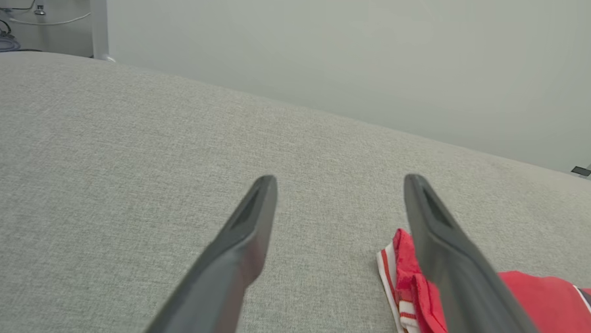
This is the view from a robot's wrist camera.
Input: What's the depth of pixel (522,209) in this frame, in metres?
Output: 0.370 m
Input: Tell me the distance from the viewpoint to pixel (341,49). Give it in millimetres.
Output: 638 mm
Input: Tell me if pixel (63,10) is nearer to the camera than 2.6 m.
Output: yes
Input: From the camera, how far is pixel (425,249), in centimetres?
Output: 8.0 cm
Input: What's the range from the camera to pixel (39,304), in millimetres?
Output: 181 mm
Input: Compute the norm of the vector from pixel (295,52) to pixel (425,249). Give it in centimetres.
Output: 62.0 cm
